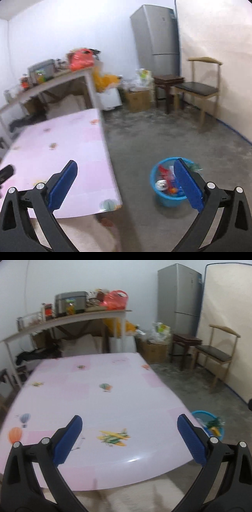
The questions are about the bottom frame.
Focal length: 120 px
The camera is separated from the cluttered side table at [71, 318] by sixty-seven centimetres.
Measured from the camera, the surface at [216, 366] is one hundred twenty-seven centimetres away.
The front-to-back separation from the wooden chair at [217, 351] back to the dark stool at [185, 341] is twenty-two centimetres.
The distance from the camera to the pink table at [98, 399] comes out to thirty-four centimetres.
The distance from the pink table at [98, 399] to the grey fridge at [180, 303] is one hundred eighty-five centimetres.
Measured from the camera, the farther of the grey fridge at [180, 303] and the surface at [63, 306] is the grey fridge at [180, 303].
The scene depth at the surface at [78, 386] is forty centimetres.
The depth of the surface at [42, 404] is thirty-one centimetres.
